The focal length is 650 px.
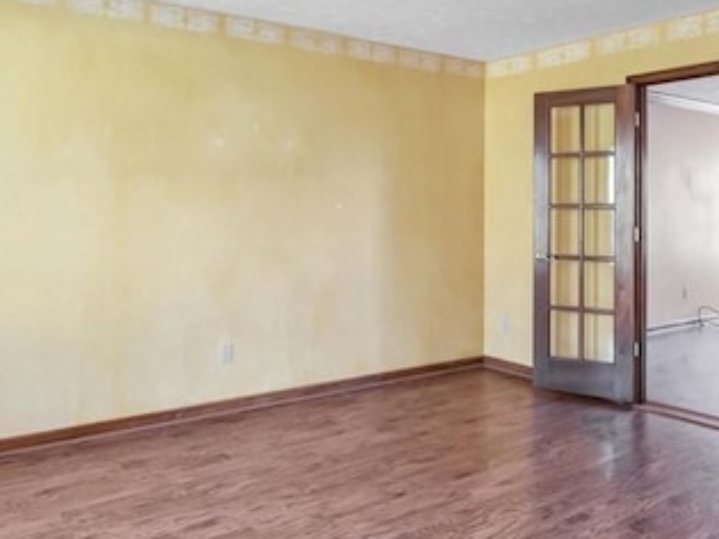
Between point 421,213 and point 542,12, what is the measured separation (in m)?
1.72

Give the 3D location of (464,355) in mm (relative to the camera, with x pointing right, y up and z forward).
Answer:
(821, -665, 5519)

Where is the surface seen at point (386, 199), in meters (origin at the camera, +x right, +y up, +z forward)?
(0.19, 0.54, 4.92)

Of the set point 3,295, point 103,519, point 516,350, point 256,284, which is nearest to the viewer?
point 103,519

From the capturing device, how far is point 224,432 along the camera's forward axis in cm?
388

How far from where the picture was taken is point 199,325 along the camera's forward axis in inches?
159

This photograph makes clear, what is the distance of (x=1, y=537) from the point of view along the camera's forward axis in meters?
2.59

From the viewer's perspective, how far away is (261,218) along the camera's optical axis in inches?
168

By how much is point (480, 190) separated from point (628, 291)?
1.45 meters

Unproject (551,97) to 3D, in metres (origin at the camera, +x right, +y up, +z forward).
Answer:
(1.36, 1.26, 4.75)

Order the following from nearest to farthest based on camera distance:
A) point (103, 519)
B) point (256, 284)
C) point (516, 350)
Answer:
point (103, 519) → point (256, 284) → point (516, 350)

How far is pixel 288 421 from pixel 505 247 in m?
2.33

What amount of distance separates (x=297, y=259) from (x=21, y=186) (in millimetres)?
1839

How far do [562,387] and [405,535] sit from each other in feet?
8.21

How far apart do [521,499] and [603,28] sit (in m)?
3.07

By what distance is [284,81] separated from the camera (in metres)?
4.28

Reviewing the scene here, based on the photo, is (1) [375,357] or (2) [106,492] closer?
(2) [106,492]

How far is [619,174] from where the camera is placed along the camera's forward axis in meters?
4.51

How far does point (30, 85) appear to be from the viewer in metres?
3.24

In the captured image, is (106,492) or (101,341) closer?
(106,492)

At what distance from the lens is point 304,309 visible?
4536 millimetres

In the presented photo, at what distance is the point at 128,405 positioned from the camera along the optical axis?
378 centimetres
